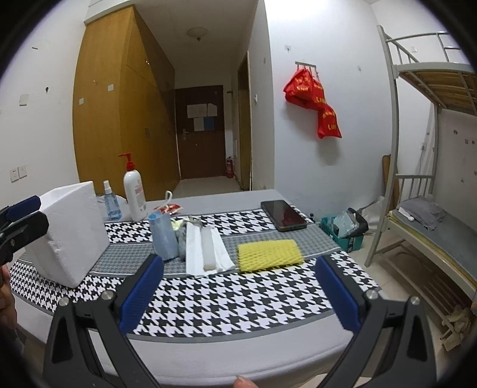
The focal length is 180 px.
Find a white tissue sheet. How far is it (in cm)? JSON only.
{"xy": [196, 248], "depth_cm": 32.7}
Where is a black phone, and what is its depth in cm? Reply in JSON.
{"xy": [283, 216], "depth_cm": 45.3}
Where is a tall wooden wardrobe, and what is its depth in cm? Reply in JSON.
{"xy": [123, 95], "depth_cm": 116.4}
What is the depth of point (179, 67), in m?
3.01
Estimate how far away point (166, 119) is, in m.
2.75
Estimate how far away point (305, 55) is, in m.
1.09
